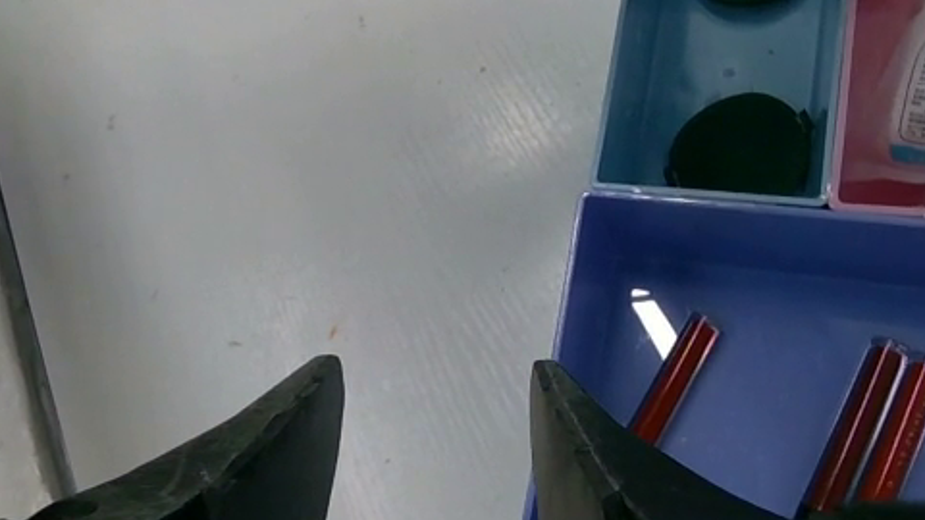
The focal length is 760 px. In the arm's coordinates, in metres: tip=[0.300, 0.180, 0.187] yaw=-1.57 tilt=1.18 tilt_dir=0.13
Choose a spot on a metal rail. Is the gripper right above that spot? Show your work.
Metal rail: at (4, 251)
Where the gripper would land: (572, 444)
Offset right in the picture ~ -0.327 m
Offset up in the picture ~ 0.114 m
Picture right, in the arm's axes = (cos(yaw), sin(yaw)) = (cos(-1.57), sin(-1.57)) = (0.001, -1.000)
Picture up, in the arm's axes = (-sin(yaw), cos(yaw)) = (1.000, 0.001)
Move = offset right * picture right + offset up * picture up = -0.327 * (0.001, -1.000) + 0.114 * (1.000, 0.001) = (0.114, 0.327) m
New position = tip + move = (0.300, 0.180) + (0.114, 0.327) = (0.414, 0.507) m
Length of the move = sqrt(0.114**2 + 0.327**2) = 0.346 m
Lined up (within 0.02 m)? 0.346 >= 0.02, so no
